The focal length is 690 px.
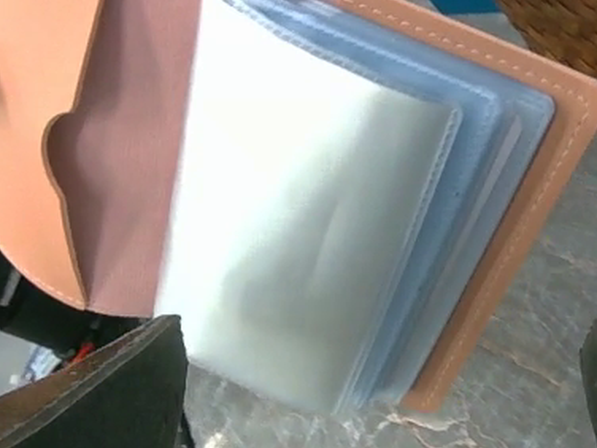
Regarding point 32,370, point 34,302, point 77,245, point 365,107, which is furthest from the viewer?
point 32,370

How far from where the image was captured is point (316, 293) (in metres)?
0.15

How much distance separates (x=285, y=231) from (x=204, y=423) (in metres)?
0.27

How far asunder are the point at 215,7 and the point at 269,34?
1.4 cm

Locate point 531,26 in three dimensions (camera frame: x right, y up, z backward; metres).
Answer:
(0.104, 0.088, -0.298)

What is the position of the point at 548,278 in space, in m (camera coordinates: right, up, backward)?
(0.104, -0.023, -0.273)

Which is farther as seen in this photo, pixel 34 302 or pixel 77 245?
pixel 34 302

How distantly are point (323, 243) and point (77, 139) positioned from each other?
61 mm

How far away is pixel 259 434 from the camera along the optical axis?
13.90 inches

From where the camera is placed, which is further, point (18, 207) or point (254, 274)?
point (18, 207)

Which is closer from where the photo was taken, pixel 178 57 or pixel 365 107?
pixel 365 107

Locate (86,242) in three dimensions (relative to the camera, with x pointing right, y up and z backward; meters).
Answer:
(-0.050, -0.005, -0.173)

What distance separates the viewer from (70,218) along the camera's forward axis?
0.17m

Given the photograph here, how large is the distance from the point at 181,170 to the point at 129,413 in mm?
59

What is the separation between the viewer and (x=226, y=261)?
0.16 metres

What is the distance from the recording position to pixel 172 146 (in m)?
0.16

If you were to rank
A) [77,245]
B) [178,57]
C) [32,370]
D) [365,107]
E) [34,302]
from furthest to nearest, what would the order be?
[32,370] → [34,302] → [77,245] → [178,57] → [365,107]

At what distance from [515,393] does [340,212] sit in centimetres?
16.0

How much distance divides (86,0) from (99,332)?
1.286 ft

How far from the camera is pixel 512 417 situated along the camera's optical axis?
0.26 meters

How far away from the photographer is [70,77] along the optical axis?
0.15 meters

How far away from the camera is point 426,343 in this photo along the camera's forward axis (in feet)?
0.53

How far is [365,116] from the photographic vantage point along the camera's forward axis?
127 mm
